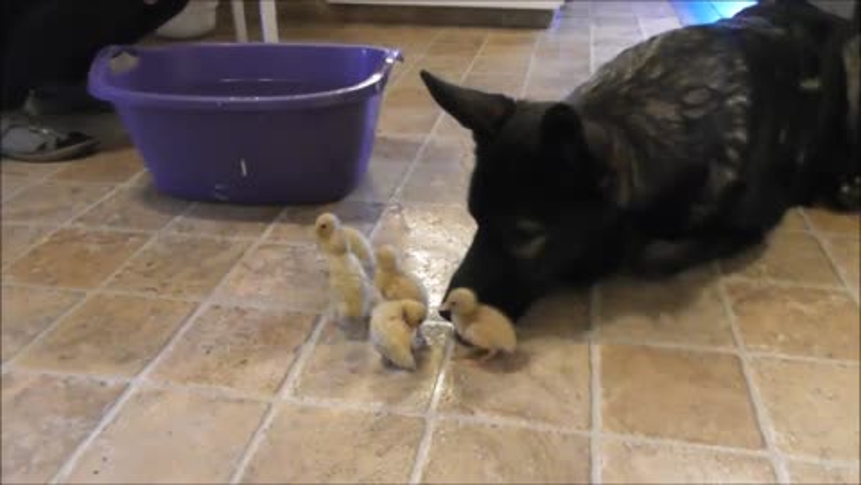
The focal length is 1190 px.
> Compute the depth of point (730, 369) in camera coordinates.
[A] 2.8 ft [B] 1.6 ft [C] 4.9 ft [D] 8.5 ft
[C] 4.9 ft
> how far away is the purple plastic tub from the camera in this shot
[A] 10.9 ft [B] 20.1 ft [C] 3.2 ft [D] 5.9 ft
[D] 5.9 ft
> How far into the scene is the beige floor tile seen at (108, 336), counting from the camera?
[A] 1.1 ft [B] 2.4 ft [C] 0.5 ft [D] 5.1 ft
[D] 5.1 ft
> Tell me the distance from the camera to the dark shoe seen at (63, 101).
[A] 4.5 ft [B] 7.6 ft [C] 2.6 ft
[B] 7.6 ft
